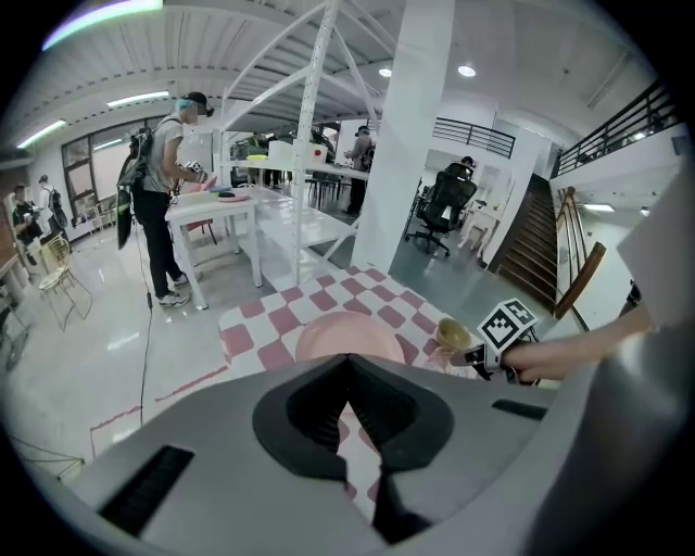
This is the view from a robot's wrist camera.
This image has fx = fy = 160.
Give me the depth of the surface at (468,228). Report lengths in centimeters. Tell me briefly.
Maybe 247.1 cm.
Please report the distance between the lens and the surface at (215,308). Report lengths in centimeters. Answer in a sentence.
It's about 109.3 cm away.
Depth estimate for the surface at (273,315), please. Report lengths in centimeters. Answer in a sentence.
The surface at (273,315) sits about 42.8 cm away.
Please compute the straight-line distance between the surface at (468,228) and the surface at (215,308). Report lengths in centimeters. Tell me briefly.
approx 369.8 cm
Which has the larger depth value, the surface at (420,166) or the surface at (431,244)? Answer in a sentence.
The surface at (431,244) is more distant.
Which sits closer to the camera, the surface at (440,179) or the surface at (383,295), in this frame? Tell me briefly.
The surface at (383,295), I think.
Let me check the distance from the surface at (383,295) to the surface at (431,244). Report lengths in centimeters. Answer in a sentence.
That's roughly 221.7 cm.
